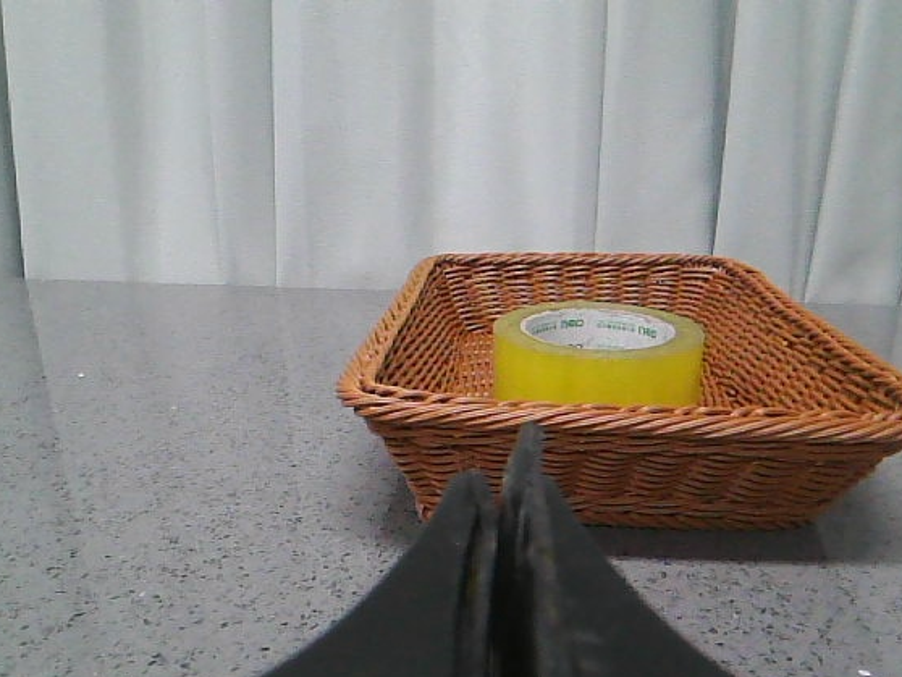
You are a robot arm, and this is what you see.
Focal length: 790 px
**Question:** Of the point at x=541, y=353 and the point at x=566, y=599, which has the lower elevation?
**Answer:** point at x=541, y=353

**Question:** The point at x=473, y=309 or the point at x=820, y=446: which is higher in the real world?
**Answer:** point at x=820, y=446

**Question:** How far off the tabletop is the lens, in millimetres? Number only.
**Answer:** 173

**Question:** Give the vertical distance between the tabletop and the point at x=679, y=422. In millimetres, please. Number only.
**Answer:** 65

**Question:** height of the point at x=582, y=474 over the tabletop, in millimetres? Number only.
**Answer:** 36

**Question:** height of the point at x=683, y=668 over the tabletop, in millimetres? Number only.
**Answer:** 127

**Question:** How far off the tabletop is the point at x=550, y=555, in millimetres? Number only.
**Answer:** 125

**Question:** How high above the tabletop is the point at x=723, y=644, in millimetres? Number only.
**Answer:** 0

